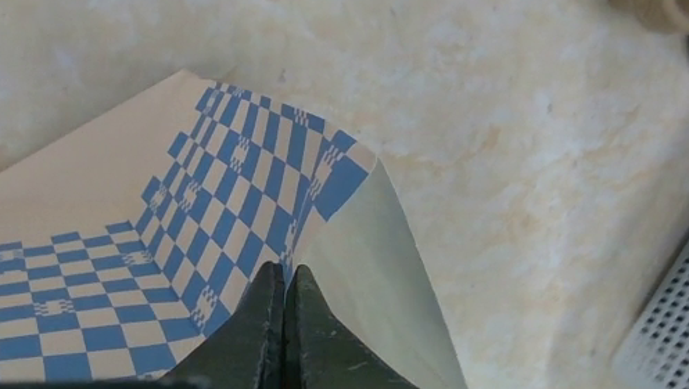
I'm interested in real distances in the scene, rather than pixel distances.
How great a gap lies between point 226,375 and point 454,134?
0.40m

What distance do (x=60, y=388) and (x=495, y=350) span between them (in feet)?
1.72

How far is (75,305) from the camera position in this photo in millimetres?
235

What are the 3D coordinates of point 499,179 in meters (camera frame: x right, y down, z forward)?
(0.121, -0.012, 0.486)

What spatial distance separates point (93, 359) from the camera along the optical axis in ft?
0.67

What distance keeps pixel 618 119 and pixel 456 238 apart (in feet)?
0.58

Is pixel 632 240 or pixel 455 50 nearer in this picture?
pixel 455 50

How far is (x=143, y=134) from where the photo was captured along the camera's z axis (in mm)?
340

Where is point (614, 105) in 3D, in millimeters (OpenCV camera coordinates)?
(222, -73, 518)

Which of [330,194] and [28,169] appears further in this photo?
[28,169]

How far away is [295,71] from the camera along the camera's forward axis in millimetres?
400

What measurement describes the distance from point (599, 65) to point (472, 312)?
0.736 feet

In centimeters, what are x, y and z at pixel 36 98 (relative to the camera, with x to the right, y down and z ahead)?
(-18.3, -5.7, 33.8)

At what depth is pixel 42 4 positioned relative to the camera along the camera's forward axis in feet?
1.08

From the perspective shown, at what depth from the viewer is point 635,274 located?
569 mm

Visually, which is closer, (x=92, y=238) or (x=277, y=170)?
(x=277, y=170)

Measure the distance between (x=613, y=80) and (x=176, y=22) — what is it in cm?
35.6

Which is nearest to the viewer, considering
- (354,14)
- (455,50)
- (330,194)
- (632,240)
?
(330,194)

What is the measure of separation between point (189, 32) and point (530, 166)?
28.7cm

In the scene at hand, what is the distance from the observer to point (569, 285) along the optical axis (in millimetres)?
540

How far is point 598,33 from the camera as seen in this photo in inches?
19.55

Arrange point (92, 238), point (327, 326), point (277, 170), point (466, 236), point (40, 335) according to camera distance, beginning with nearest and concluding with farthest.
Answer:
point (327, 326) → point (277, 170) → point (40, 335) → point (92, 238) → point (466, 236)

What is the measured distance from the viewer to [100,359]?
20.3cm
